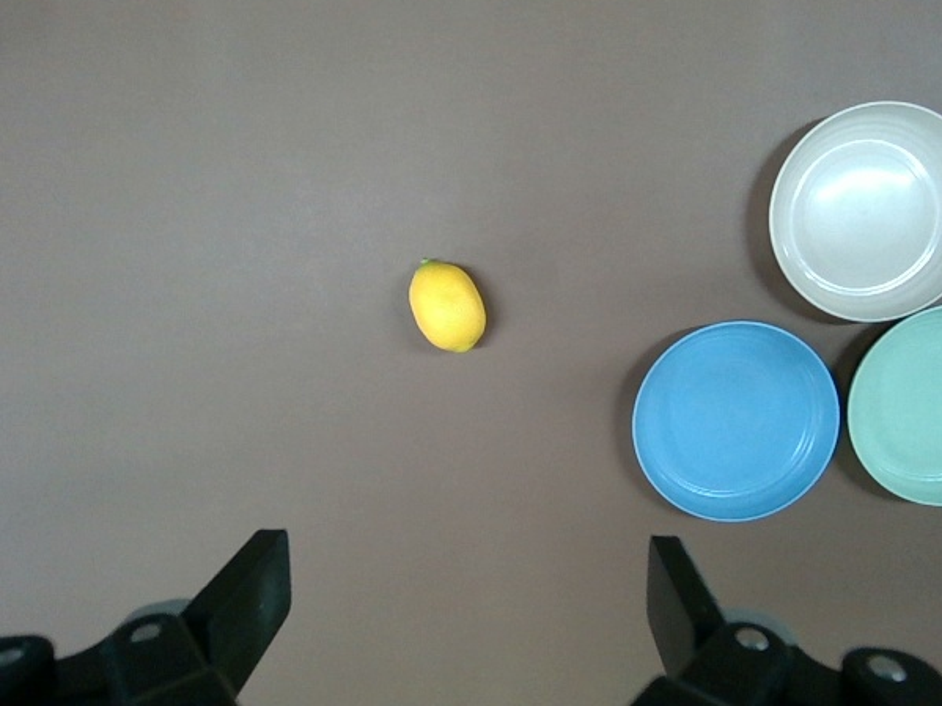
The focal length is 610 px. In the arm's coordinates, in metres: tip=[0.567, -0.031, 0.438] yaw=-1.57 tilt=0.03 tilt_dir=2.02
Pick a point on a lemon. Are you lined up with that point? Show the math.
Lemon: pixel (445, 301)
Where the gripper would land: (512, 352)
Error right in the picture: about -0.056 m
Error up in the picture: about 0.055 m
Picture right, in the arm's axes = (cos(yaw), sin(yaw)) = (cos(-1.57), sin(-1.57)) = (0.001, -1.000)
Picture up, in the arm's axes = (-sin(yaw), cos(yaw)) = (1.000, 0.001)
Move = error right * picture right + error up * picture up = -0.056 * (0.001, -1.000) + 0.055 * (1.000, 0.001) = (0.055, 0.056) m
Goal = tip + move = (0.567, -0.031) + (0.055, 0.056) = (0.622, 0.025) m
Length of the move = sqrt(0.055^2 + 0.056^2) = 0.078 m
Lined up (within 0.02 m)? 0.078 >= 0.02, so no
